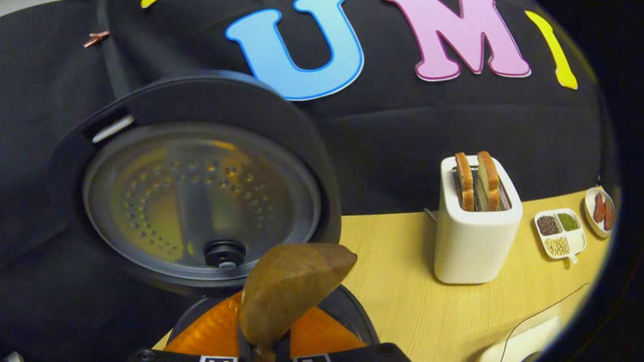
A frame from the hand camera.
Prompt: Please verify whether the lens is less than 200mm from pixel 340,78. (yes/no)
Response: no

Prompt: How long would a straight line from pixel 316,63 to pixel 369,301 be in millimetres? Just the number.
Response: 605

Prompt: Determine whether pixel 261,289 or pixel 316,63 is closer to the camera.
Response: pixel 261,289

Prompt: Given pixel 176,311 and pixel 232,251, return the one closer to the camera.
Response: pixel 232,251

